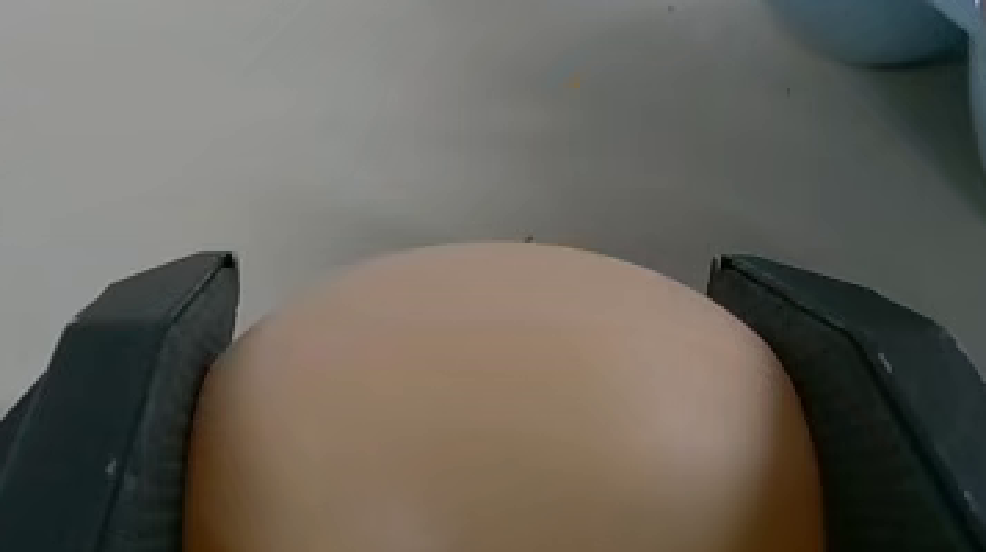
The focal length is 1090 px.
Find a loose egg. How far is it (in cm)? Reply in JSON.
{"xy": [504, 503], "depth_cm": 6.8}
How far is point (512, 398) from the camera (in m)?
0.072
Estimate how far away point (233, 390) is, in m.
0.078
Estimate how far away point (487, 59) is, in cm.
15.6
